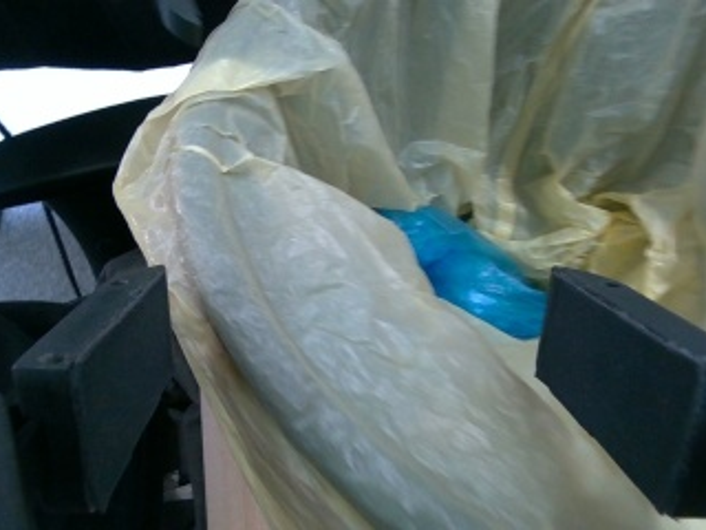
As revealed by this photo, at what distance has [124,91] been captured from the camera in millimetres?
1172

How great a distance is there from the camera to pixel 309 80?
0.513ft

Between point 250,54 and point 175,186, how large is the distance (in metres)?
0.060

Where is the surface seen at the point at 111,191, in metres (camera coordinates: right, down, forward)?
(-0.236, -0.072, 0.448)

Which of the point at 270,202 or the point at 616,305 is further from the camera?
the point at 270,202

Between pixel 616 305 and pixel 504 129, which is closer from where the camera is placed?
pixel 616 305

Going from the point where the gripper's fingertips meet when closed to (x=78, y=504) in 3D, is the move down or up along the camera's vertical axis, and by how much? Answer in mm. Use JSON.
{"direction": "down", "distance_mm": 27}

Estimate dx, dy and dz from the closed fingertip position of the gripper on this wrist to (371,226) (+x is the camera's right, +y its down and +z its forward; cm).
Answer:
(0.5, -1.5, -0.3)

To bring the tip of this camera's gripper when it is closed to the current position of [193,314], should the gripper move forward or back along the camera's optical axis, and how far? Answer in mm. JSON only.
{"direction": "back", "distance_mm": 17}

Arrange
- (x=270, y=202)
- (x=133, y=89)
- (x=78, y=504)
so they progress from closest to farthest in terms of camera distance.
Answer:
(x=78, y=504)
(x=270, y=202)
(x=133, y=89)

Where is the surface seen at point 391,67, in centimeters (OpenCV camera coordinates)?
(1.7, -8.9, 21.7)

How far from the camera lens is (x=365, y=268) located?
0.114 metres

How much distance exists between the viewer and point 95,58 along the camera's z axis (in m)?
1.053

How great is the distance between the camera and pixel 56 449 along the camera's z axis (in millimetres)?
61

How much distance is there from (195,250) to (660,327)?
0.288ft

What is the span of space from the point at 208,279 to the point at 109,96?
130.4 cm

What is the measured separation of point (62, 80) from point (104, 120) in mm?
956

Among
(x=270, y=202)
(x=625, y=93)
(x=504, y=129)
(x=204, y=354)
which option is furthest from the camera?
(x=504, y=129)

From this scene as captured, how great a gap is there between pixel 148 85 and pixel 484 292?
117.9 cm

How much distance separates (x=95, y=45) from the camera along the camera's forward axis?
1031 millimetres

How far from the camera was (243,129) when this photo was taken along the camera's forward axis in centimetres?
13.8

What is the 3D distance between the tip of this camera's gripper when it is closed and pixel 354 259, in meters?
0.008

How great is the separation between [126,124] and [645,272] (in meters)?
0.426

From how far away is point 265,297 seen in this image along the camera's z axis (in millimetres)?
106

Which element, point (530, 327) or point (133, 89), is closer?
point (530, 327)

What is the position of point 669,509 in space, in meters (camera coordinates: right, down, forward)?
(0.042, 0.033, 0.068)

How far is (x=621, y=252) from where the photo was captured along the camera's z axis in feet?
0.787
